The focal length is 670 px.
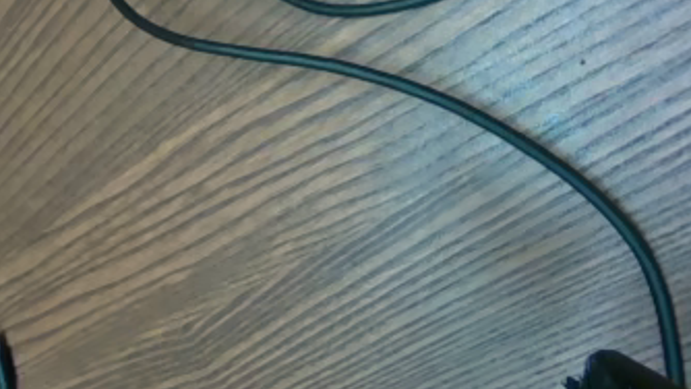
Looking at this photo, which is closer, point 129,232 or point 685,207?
point 685,207

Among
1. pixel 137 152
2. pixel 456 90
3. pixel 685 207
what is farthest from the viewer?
pixel 137 152

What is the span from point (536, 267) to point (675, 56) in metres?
0.08

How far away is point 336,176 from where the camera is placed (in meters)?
0.25

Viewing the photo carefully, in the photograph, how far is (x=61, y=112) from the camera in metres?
0.31

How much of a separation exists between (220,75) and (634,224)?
0.518ft

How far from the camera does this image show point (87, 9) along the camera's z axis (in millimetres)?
294

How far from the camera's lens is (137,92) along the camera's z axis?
286 mm

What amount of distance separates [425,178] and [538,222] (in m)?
0.04

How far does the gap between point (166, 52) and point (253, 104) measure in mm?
50

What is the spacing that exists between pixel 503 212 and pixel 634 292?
4.4cm

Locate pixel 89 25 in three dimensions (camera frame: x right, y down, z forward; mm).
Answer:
(-119, -78, 294)

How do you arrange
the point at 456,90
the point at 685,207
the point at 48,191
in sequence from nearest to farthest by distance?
the point at 685,207
the point at 456,90
the point at 48,191

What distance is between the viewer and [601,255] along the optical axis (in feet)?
0.72

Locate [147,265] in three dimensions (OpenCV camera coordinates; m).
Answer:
(-0.088, 0.032, 0.292)

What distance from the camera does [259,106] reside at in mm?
263

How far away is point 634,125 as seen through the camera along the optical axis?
0.21 m

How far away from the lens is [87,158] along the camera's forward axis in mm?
301

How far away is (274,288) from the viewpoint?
10.52 inches

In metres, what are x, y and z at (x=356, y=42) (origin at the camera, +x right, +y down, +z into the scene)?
(0.004, -0.056, 0.245)

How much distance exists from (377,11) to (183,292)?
0.14m

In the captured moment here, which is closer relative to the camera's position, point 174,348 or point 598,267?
point 598,267
